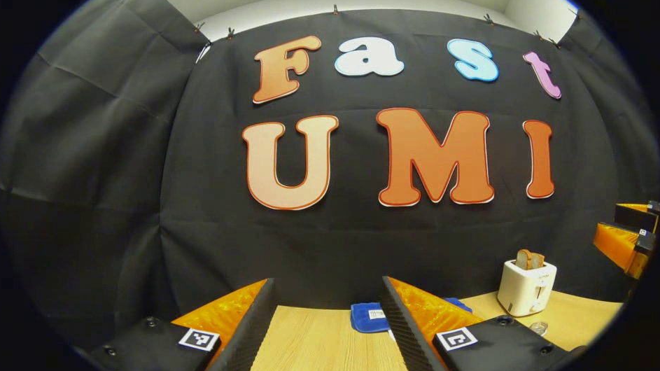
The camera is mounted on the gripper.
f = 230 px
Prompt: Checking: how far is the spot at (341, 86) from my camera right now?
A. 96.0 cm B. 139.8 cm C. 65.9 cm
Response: C

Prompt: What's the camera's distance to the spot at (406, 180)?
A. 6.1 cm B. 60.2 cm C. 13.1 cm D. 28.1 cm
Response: B

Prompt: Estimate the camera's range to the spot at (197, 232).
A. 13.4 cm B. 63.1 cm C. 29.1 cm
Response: B

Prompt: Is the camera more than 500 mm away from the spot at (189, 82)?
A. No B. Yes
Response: B

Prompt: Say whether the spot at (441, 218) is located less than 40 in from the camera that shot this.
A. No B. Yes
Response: B

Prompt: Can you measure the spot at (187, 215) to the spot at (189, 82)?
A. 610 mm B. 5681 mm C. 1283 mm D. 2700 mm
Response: A

